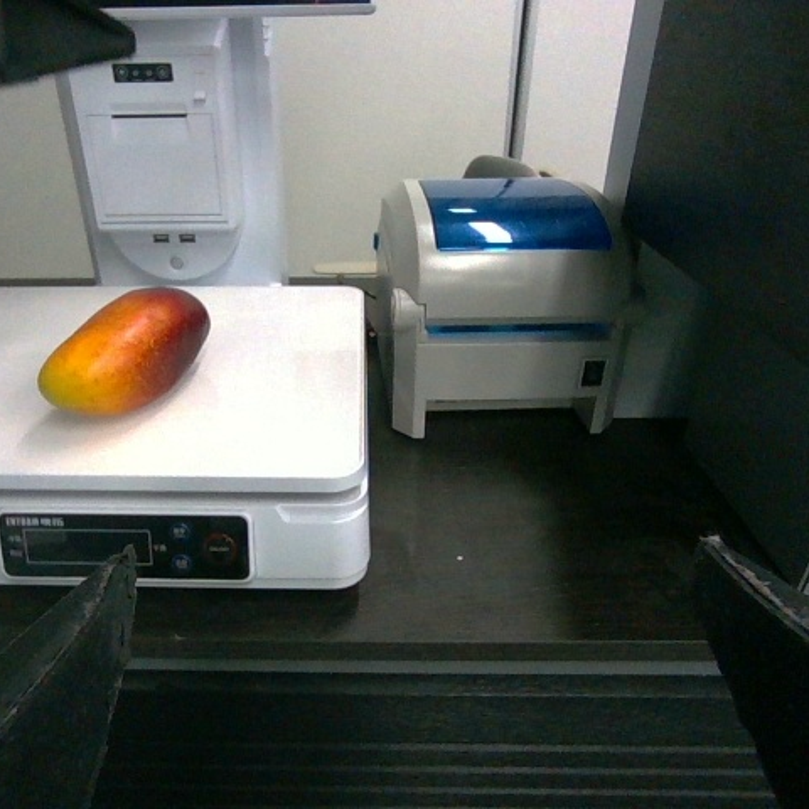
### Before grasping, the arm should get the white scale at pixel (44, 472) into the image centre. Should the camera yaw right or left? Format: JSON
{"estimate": "left"}

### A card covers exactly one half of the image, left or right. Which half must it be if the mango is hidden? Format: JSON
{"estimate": "left"}

